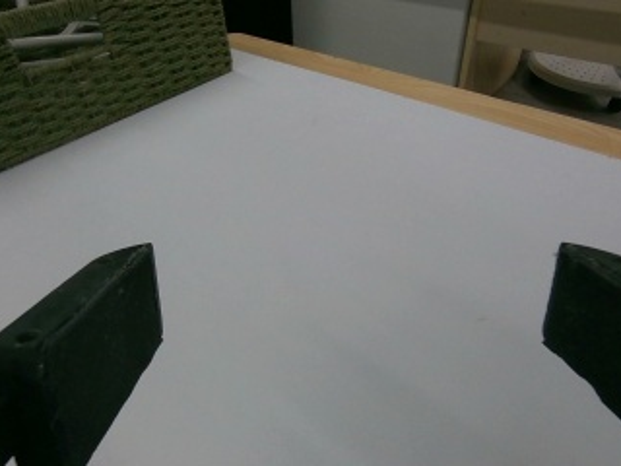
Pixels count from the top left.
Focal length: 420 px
1. Depth to the basket at (49, 86), please. (Unit: mm) Reply in plain English.
Roughly 393 millimetres.
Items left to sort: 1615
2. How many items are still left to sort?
1615 items
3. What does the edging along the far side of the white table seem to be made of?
Light-coloured wood
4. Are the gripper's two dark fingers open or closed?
Open
5. Checking: how far is the point at (243, 94) from my camera right now, in mm? Reply in plain English.
Maybe 486 millimetres.
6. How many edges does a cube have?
12 edges
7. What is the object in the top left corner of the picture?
It is a green woven basket.
